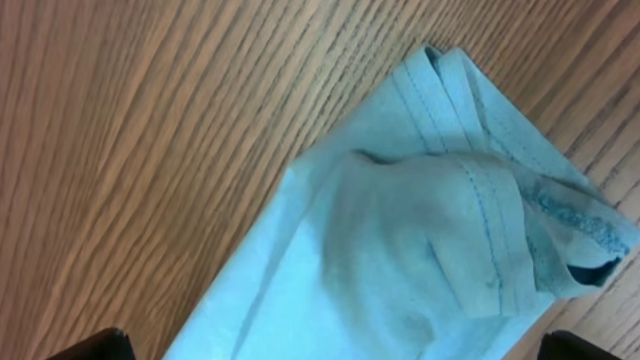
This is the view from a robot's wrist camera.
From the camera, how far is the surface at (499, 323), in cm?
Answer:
19.6 cm
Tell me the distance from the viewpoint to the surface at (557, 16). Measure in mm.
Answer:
171 mm
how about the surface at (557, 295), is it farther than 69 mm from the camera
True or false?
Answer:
True
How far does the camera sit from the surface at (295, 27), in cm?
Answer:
19.8 cm
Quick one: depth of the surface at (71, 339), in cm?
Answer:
28.2 cm
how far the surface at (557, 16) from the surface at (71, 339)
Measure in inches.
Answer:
12.9 in
